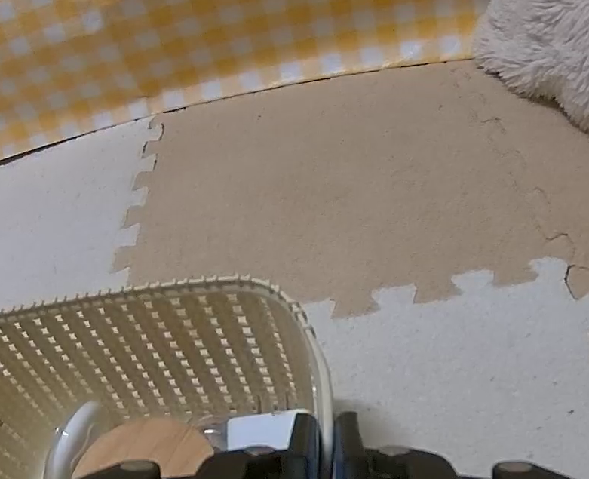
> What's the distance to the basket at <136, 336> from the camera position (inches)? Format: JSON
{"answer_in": 8.6}
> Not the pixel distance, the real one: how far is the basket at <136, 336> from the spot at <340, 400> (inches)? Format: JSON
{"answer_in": 4.5}
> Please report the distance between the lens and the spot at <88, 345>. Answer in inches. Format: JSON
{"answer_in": 8.8}
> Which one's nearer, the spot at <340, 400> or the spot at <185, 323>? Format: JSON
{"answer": "spot at <185, 323>"}
